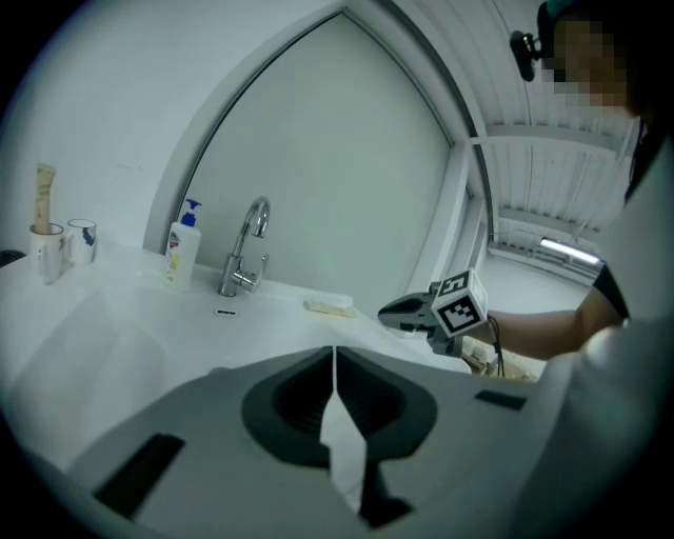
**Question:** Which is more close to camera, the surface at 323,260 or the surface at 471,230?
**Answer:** the surface at 323,260

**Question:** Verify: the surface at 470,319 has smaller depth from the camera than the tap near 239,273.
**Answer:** yep

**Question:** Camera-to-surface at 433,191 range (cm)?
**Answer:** roughly 118.4 centimetres

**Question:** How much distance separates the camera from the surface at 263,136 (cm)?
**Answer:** roughly 44.1 centimetres

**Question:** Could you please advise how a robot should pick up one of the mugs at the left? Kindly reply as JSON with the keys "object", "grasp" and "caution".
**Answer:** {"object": "mug", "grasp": "grip it gently by the sides or handle and keep it upright", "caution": "it may be breakable, so avoid squeezing hard or knocking the other mug beside it"}

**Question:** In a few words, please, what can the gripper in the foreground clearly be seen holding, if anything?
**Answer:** Nothing that's clearly visible

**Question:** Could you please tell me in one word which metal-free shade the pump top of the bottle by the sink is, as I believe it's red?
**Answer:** Blue

